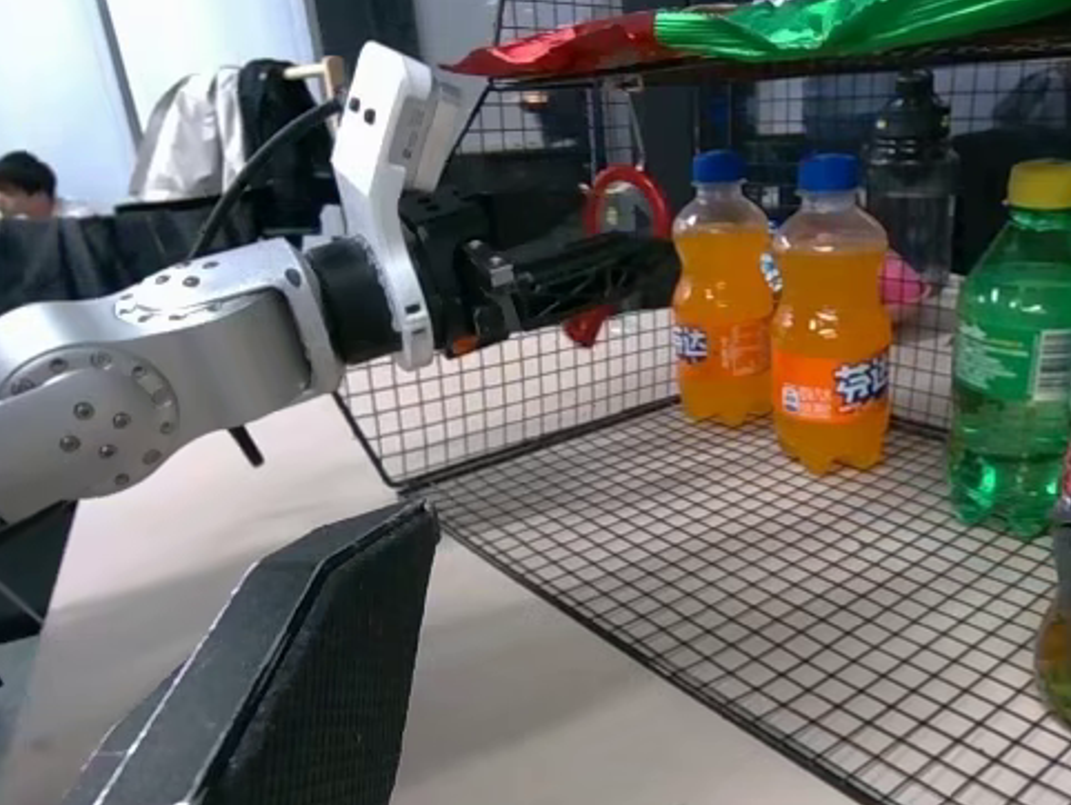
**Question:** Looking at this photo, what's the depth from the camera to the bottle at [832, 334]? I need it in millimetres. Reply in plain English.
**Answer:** From the lens, the bottle at [832, 334] is about 440 mm away.

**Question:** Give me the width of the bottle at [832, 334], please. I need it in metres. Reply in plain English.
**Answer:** The true width of the bottle at [832, 334] is 0.056 m.

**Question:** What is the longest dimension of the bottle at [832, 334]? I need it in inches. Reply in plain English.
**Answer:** The real-world length of the bottle at [832, 334] comes to approximately 6.1 in.

